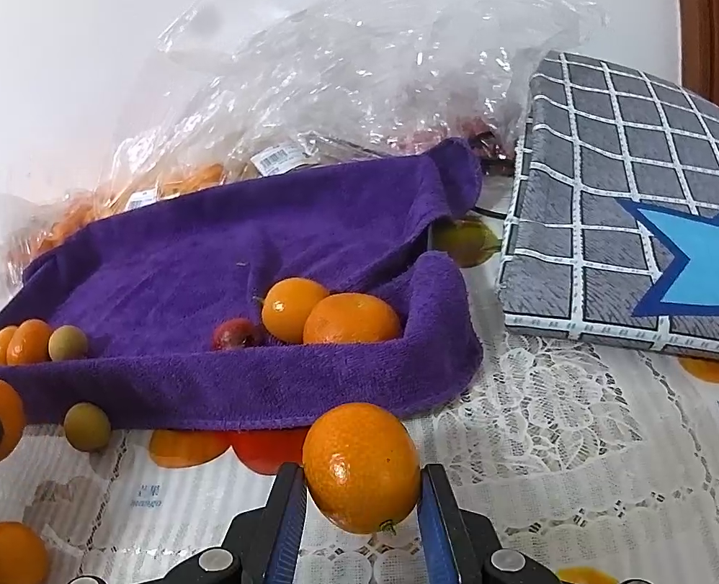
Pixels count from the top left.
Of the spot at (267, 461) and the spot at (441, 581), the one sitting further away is the spot at (267, 461).
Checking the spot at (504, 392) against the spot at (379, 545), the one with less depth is the spot at (379, 545).
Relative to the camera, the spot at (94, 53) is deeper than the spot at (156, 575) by 29.2 cm.
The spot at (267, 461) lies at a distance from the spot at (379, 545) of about 5.9 cm.
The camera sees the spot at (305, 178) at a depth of 32.9 cm.
